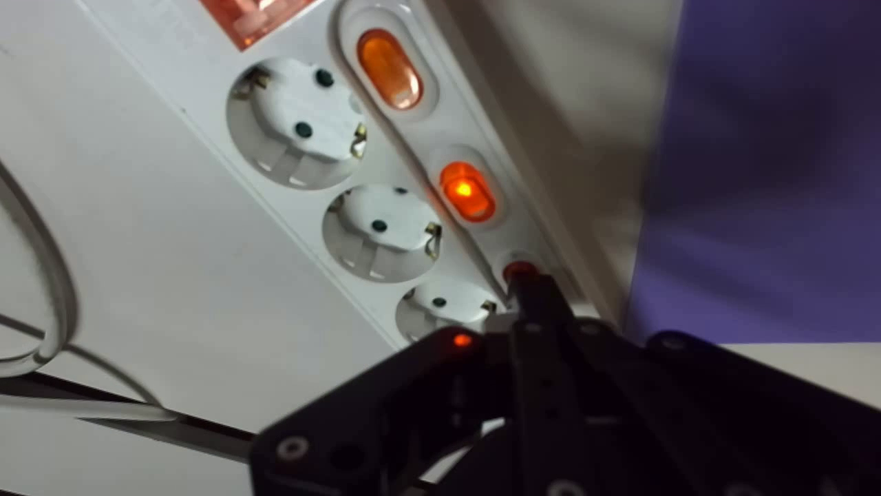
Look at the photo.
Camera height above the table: 6.7 inches
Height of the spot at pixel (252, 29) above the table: 1.5 inches
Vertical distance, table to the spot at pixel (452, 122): 1.4 inches
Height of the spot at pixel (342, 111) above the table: 1.0 inches
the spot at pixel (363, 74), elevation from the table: 1.4 inches
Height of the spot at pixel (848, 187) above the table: 0.0 inches
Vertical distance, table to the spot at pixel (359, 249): 1.1 inches
